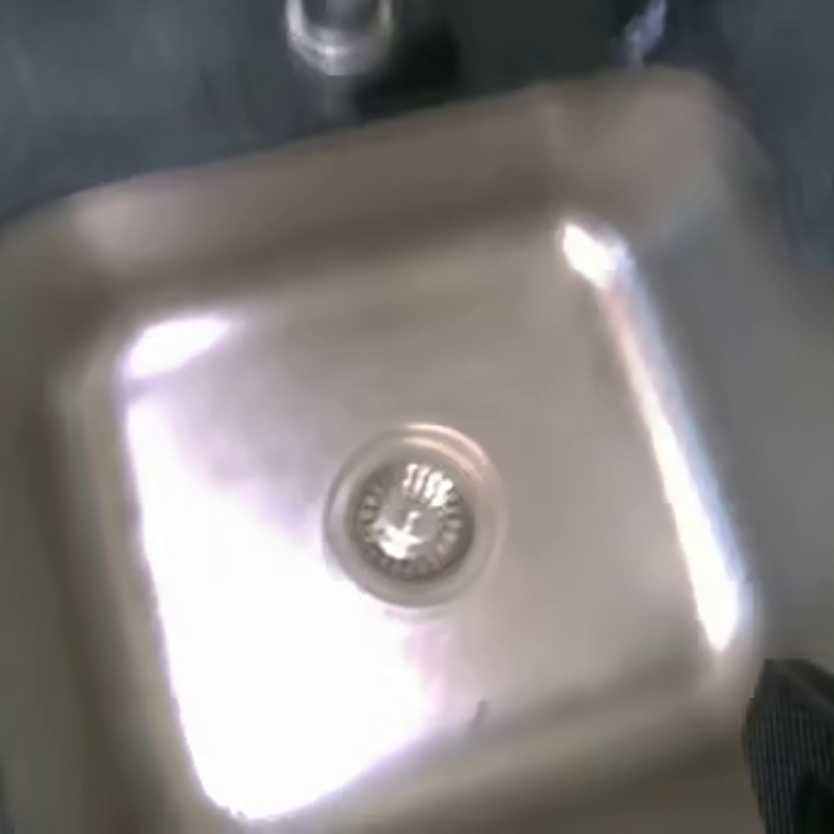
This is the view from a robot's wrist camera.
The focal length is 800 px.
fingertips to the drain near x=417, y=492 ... 41 cm
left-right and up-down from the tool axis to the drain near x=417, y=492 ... right by 3 cm and down by 21 cm
